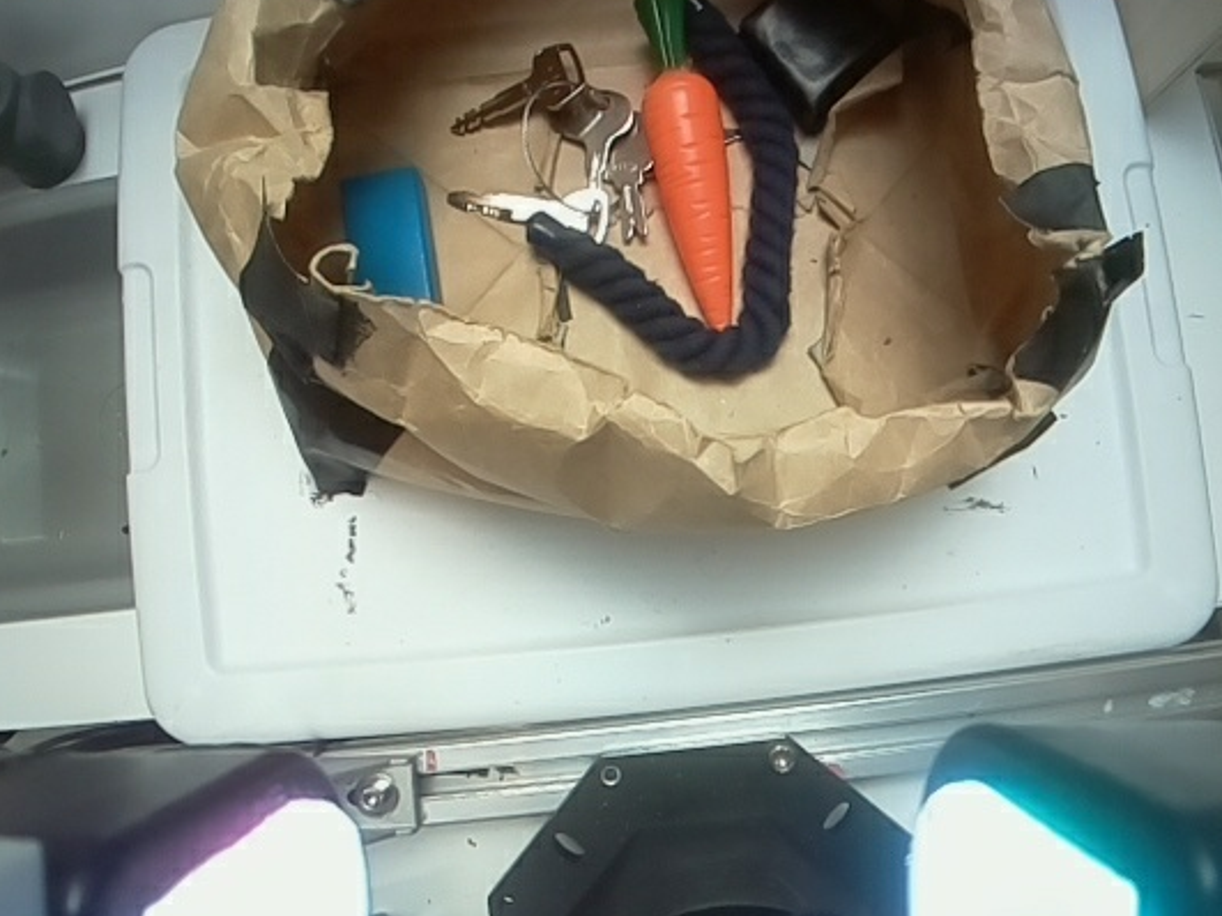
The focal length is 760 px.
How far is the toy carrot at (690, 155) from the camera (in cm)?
26.7
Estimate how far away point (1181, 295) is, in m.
0.289
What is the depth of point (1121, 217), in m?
0.289
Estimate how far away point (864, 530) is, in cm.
28.6
